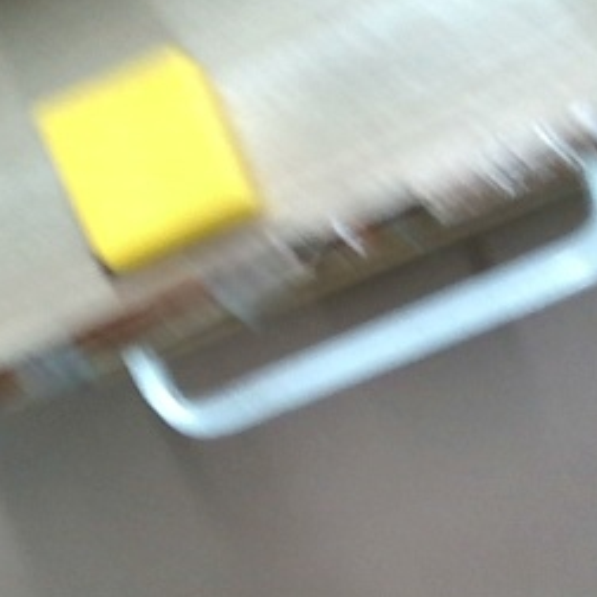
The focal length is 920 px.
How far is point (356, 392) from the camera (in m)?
0.447
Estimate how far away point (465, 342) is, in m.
0.444
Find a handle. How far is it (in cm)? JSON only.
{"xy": [394, 339], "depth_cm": 28.8}
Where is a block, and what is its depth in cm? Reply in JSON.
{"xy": [145, 157], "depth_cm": 26.5}
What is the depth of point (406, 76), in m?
0.308
